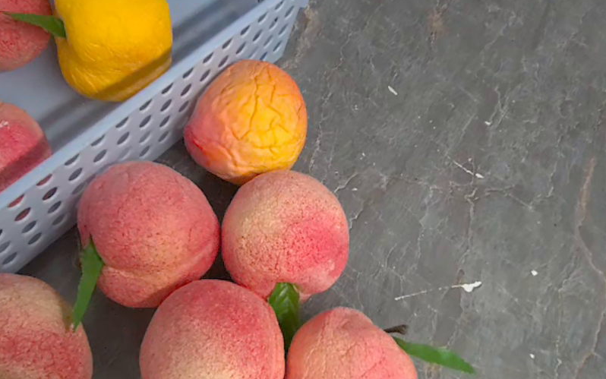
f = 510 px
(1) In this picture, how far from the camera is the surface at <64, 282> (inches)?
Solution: Its depth is about 10.8 in.
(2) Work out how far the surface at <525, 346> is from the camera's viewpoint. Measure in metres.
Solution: The surface at <525, 346> sits about 0.337 m away.
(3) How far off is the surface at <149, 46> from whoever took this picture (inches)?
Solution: 11.1 in from the camera.
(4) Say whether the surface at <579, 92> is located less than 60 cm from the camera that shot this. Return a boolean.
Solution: true
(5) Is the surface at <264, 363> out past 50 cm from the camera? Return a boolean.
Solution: false
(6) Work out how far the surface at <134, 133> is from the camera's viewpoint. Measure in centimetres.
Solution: It's about 27.0 cm away.
